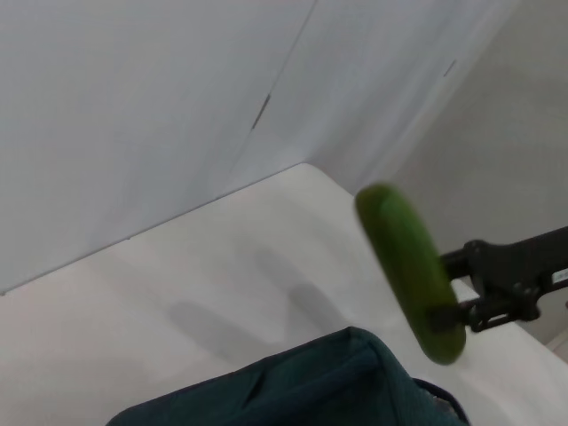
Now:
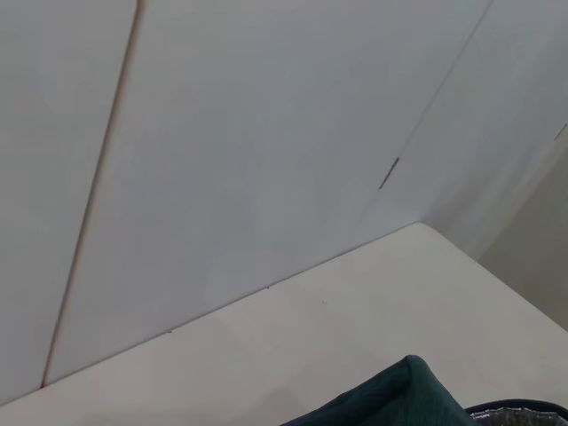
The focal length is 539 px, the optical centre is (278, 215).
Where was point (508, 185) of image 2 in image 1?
[399, 123]
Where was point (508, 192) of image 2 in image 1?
[400, 129]
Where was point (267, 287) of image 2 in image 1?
[130, 238]
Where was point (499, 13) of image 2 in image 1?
out of view
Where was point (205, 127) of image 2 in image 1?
out of view
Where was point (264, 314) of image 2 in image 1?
[124, 268]
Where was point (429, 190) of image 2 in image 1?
[311, 129]
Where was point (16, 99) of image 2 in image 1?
out of view
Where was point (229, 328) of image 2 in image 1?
[81, 286]
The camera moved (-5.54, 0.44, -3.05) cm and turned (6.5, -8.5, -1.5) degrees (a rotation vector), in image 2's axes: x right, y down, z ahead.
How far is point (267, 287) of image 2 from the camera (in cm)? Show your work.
In image 1: (130, 238)
Lens distortion: small
Without the rotation = (130, 238) rotated by (-6.5, 8.5, 1.5) degrees = (211, 296)
Disparity in x = 211 - 267 = -56 px
Pixels from centre = 211 - 278 = -67 px
Depth = (focal length · move right - pixels from centre · move ahead) / disparity = (539 · (-5.54) - (-67) · (-3.05)) / (-56) = (-2986.06 - 204.35) / (-56) = -3190.41 / (-56) = 57.0 cm
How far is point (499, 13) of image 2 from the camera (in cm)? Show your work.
In image 1: out of view, so can't triangulate
Estimated depth ≈ 52.9 cm
